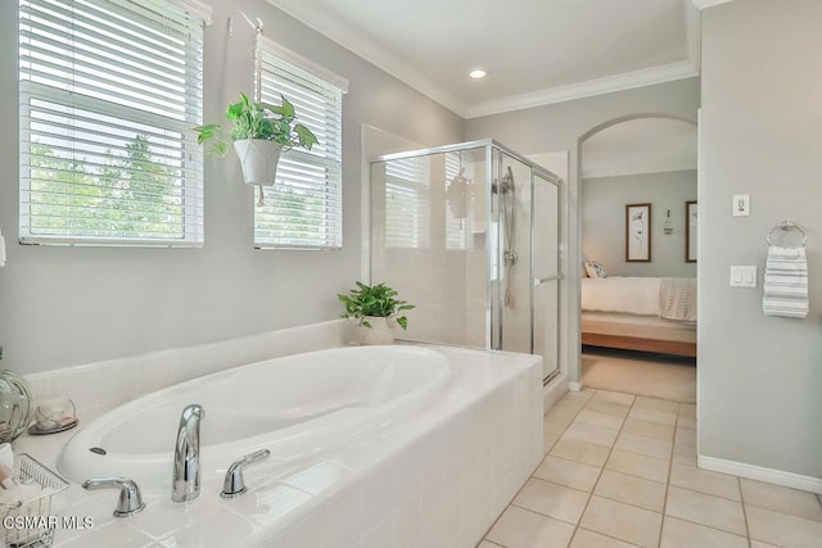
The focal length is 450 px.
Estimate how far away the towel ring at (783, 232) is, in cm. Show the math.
Endpoints: (766, 235), (806, 236)
True size: about 19.2 cm
Apparent size = sqrt((806 - 766)^2 + (236 - 235)^2) = 40 px
Depth = focal length * true size / apparent size = 450 * 19.2 / 40 = 216.0 cm
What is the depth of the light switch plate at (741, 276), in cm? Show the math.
Endpoints: (730, 276), (757, 276)
True size: about 13.6 cm
Apparent size = 757 - 730 = 27 px
Depth = focal length * true size / apparent size = 450 * 13.6 / 27 = 226.7 cm
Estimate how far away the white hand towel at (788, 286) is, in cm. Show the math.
Endpoints: (787, 247), (785, 317)
True size: about 32.5 cm
Apparent size = sqrt((787 - 785)^2 + (317 - 247)^2) = 70 px
Depth = focal length * true size / apparent size = 450 * 32.5 / 70 = 208.9 cm
